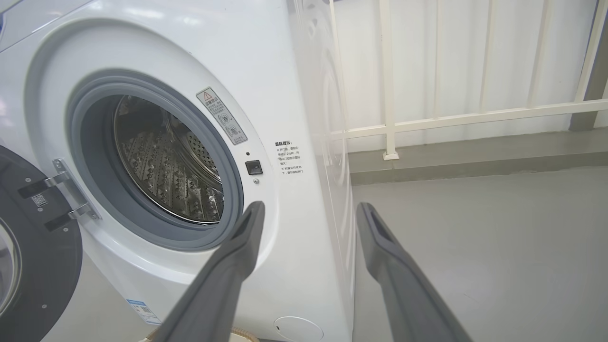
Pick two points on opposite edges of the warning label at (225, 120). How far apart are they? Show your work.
Real size ≈ 7.9 cm
Endpoints: (203, 90), (242, 141)
Size in the image = √((242 − 203)² + (141 − 90)²) = 64 px
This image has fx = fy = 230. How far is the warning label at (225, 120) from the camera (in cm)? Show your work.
Depth = focal length × real size ÷ size in the image = 230 × 7.9 ÷ 64 = 28.4 cm
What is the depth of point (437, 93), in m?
0.950
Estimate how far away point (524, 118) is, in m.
0.913
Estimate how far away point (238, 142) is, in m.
0.315
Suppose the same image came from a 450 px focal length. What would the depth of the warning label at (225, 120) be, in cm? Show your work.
Depth = focal length × real size ÷ size in the image = 450 × 7.9 ÷ 64 = 55.5 cm
